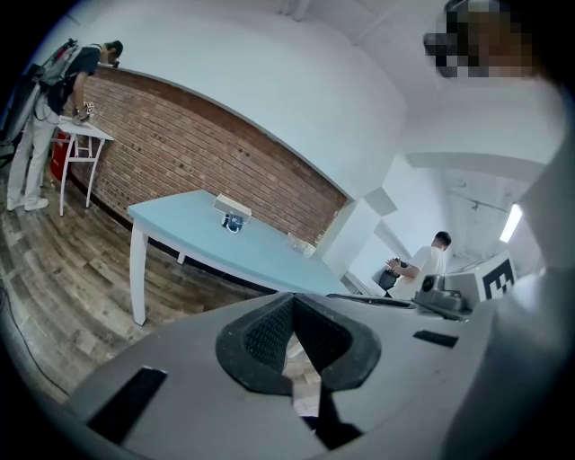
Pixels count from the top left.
1. Tell me how far it is between the spot at (283, 261) and the point near (234, 223).
Approximately 31.1 centimetres.
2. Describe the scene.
A wide, distorted fisheye view shows a room with a wood-look floor and a white wall with a brick section. A pale blue table with a few small items stands near the middle, with a black gripper in front of it. One person leans over a small stand on the left, and another in a white top is on the right.
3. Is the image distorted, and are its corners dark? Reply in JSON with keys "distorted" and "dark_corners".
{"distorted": true, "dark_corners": true}
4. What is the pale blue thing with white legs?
A table
